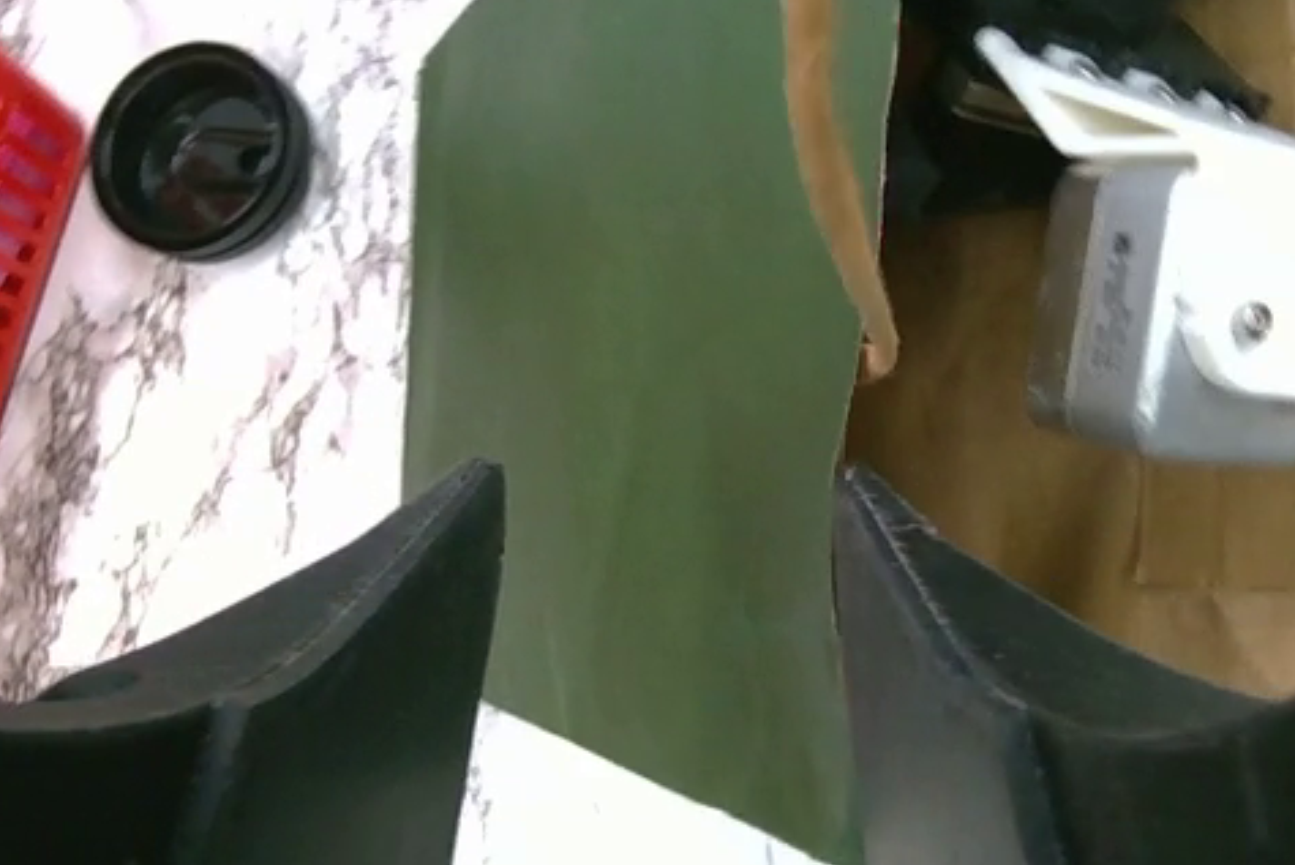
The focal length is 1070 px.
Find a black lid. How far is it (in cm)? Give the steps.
Position in the image: (200, 156)
Edge pixels: (123, 232), (276, 79)
Apparent size = sqrt((276 - 123)^2 + (232 - 79)^2) = 216 px
Actual size: about 8.7 cm
Distance from the camera = focal length * actual size / apparent size = 1070 * 8.7 / 216 = 43.1 cm
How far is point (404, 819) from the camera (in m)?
0.098
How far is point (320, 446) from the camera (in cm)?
44.0
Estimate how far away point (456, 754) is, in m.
0.118
